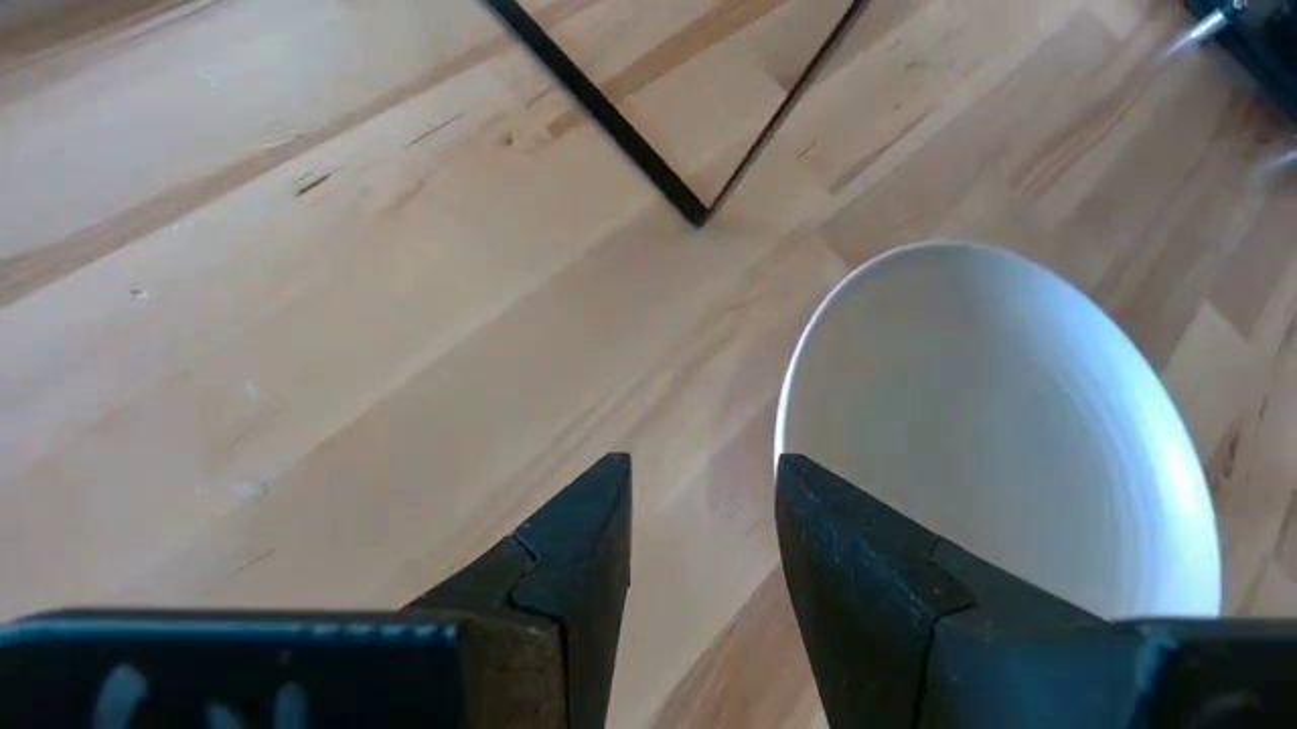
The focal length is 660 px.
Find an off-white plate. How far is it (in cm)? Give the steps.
Pixel: (975, 397)
Edges: (817, 312), (1212, 514)
Span in the image = sqrt((1212 - 817)^2 + (514 - 312)^2) = 444 px
Actual span ≈ 18.7 cm
Distance from the camera = focal length * actual span / span in the image = 660 * 18.7 / 444 = 27.8 cm
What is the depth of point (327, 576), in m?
0.195
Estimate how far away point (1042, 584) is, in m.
0.271
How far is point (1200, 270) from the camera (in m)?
0.369
